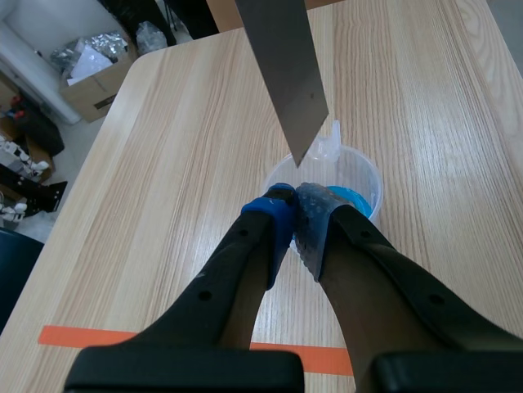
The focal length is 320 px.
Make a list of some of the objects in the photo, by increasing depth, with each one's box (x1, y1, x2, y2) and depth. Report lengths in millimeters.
- orange tape strip: [38, 325, 353, 376], 263 mm
- clear plastic cup: [263, 121, 383, 224], 266 mm
- clear plastic bag: [16, 211, 56, 243], 1739 mm
- clear plastic bag: [136, 21, 168, 56], 1973 mm
- clear plastic bag: [50, 31, 127, 74], 2047 mm
- cardboard box: [60, 44, 137, 122], 2080 mm
- cardboard box: [0, 72, 19, 111], 2084 mm

